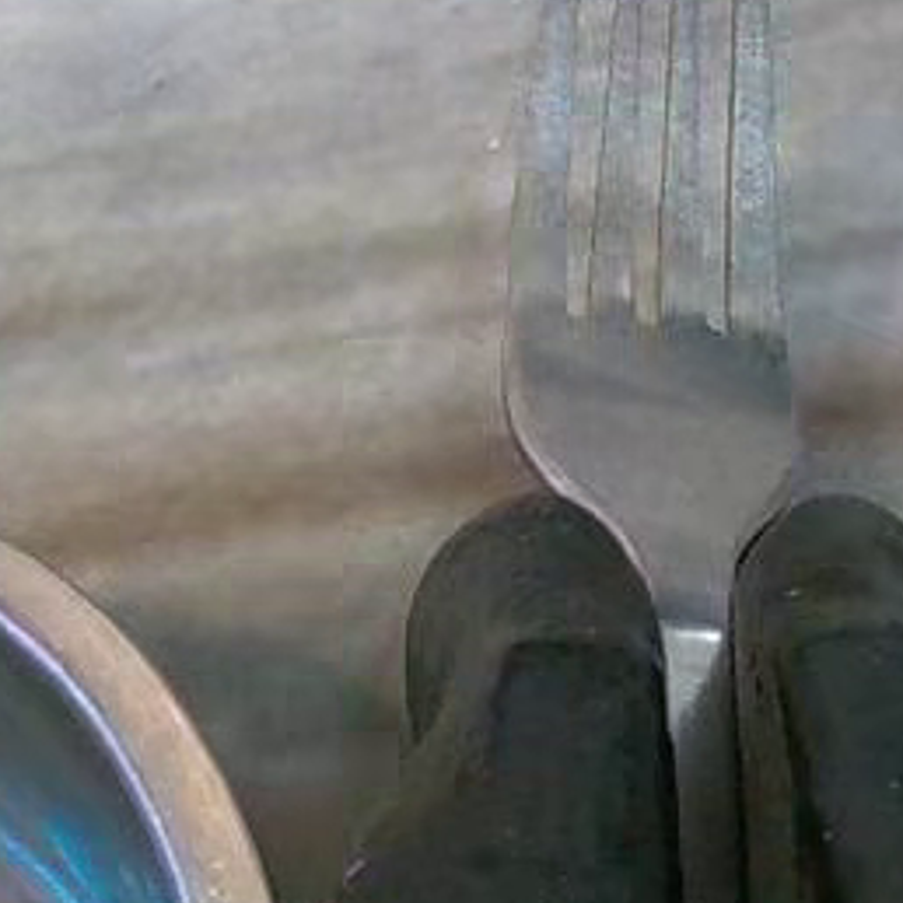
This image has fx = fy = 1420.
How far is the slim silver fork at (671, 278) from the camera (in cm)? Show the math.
Real size ≈ 2.5 cm
Endpoints: (512, 289), (778, 272)
Size in pixels = √((778 − 512)² + (289 − 272)²) = 267 px
Depth = focal length × real size / size in pixels = 1420 × 2.5 / 267 = 13.3 cm
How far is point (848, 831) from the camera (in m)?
0.07
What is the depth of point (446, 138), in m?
0.16
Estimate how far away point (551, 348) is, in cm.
12.9
